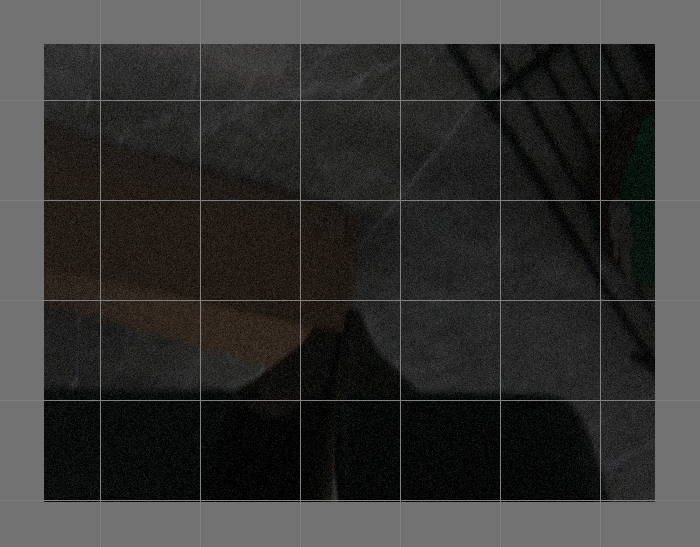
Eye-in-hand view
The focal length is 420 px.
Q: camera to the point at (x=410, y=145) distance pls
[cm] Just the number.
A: 23.6
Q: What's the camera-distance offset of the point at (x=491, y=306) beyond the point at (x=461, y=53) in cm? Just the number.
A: 6.8
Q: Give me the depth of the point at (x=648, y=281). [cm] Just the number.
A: 20.7
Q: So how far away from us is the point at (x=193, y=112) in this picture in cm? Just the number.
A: 22.8
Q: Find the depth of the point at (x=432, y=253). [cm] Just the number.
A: 26.0
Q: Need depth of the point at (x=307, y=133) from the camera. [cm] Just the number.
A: 23.3
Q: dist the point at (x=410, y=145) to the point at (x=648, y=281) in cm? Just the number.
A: 14.4
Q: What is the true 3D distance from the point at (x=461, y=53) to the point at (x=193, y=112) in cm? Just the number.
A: 14.6
